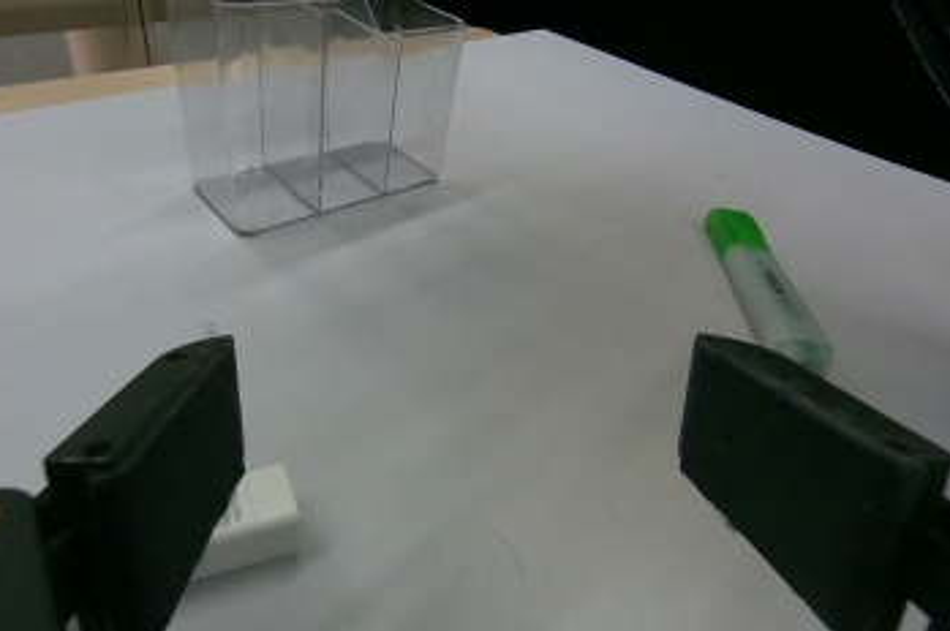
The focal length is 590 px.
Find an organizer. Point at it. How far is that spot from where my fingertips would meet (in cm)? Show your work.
Where the fingertips would meet: pixel (466, 366), depth ≈ 11.4 cm
Organizer: pixel (317, 77), depth ≈ 25.0 cm
Ahead = object depth - fingertip depth = 25.0 - 11.4 = 13.6 cm
Right of the fingertips ≈ -5.2 cm
Down from the fingertips ≈ -11.4 cm
Total distance = √(ahead² + right² + down²) = √(13.6² + (-5.2)² + (-11.4)²) = 18.5 cm
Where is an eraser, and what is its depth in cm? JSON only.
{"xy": [257, 529], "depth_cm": 15.2}
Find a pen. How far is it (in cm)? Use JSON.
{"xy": [788, 330], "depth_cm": 25.2}
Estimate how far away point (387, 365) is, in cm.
22.8
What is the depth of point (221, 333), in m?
0.23
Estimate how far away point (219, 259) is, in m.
0.26
